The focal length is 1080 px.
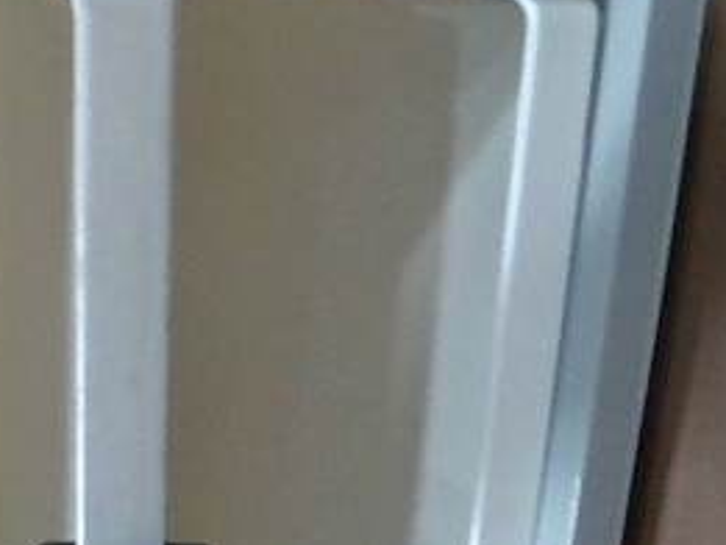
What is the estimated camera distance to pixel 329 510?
0.814ft

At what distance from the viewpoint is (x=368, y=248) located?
22.5 centimetres

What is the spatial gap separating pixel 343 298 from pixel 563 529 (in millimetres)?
75

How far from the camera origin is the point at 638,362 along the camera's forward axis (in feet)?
0.582

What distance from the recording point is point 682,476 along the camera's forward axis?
0.594 ft

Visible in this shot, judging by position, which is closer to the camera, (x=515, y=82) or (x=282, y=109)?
(x=515, y=82)

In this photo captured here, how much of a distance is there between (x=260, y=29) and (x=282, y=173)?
1.37 inches

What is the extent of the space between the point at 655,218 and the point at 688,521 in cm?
4.9

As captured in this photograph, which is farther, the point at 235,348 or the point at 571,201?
the point at 235,348

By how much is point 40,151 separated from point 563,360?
0.139m

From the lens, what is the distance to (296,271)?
252mm

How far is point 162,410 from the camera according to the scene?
135 millimetres

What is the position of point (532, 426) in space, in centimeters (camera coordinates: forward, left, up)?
(17.7, -2.6, -2.4)

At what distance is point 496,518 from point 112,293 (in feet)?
0.269

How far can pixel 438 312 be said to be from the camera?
20.1 cm

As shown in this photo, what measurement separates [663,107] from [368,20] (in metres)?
0.074

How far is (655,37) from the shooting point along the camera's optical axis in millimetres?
160

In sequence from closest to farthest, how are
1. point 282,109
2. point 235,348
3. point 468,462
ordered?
point 468,462 → point 282,109 → point 235,348

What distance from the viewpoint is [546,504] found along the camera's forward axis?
0.181 metres

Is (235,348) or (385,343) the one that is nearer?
(385,343)

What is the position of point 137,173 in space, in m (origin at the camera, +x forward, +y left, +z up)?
(0.125, 0.027, 0.012)

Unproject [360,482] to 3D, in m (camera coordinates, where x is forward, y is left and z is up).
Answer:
(0.236, 0.001, -0.045)

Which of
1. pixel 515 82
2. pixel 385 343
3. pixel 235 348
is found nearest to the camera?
pixel 515 82
